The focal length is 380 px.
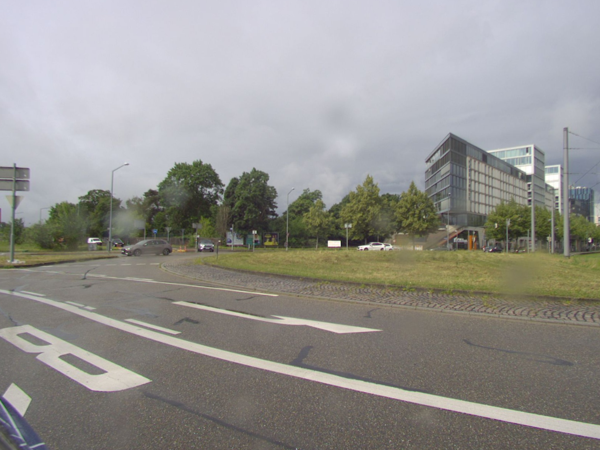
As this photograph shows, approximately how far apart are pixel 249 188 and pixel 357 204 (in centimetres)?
2195

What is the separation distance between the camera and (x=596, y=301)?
25.7ft

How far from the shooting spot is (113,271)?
55.7 feet

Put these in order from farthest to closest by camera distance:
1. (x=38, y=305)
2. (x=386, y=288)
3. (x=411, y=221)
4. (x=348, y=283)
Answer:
(x=411, y=221), (x=348, y=283), (x=386, y=288), (x=38, y=305)

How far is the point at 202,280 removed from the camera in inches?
513

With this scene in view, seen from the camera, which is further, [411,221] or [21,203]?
[411,221]

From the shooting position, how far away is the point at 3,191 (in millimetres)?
19667

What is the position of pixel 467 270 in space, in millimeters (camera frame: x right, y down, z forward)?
(6694, 1771, 15096)

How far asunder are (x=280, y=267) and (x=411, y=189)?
188 ft

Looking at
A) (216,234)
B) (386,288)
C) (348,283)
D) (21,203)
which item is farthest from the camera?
(216,234)

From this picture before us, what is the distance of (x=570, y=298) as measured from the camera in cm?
809

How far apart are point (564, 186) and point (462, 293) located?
20.9 metres

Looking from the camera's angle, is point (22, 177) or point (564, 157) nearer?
point (22, 177)

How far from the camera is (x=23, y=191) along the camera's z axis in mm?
19940

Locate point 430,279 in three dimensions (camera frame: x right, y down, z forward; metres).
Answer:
(3.96, 1.61, 11.47)

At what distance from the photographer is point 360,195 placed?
221 feet

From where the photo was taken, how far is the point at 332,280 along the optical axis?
11.3 m

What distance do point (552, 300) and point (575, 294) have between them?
596mm

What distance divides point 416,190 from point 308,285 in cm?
6187

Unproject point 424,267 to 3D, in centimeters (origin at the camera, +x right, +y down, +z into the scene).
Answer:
(537, 179, 1635)

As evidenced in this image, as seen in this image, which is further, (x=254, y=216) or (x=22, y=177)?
(x=254, y=216)

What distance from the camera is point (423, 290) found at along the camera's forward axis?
9.51 metres

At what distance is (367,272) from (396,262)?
5.77 meters
